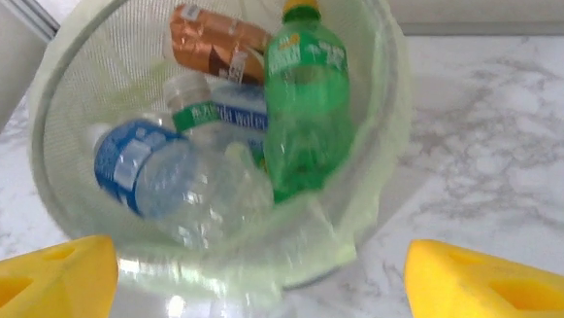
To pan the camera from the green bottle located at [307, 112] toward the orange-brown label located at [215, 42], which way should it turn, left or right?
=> left
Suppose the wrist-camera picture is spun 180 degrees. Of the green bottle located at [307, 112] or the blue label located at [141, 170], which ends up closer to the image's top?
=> the blue label
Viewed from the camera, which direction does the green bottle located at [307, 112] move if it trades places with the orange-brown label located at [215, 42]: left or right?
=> left
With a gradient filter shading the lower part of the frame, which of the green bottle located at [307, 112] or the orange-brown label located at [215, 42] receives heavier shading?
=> the green bottle
